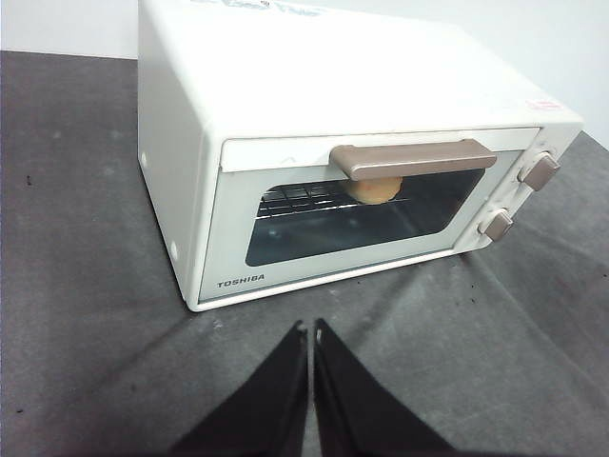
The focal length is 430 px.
- What depth would a depth sensor at the camera report for the surface at (59, 365) in cm? Use a full sentence.
- The distance between the lens and the surface at (59, 365) is 32.3 cm.
- What distance separates the surface at (96, 387) from the camera in cm? Use a full sentence.
- The distance from the camera to the surface at (96, 387) is 31.9 cm.
- Can you tell me whether the surface at (439, 282) or the surface at (258, 25) is closer to the camera? Use a full sentence.
- Depth-wise, of the surface at (439, 282) and the surface at (258, 25), the nearer is the surface at (258, 25).
- What's the range from the camera to the surface at (276, 313) in cm? Use a full sentence.
- As far as I can tell, the surface at (276, 313) is 40.8 cm from the camera.
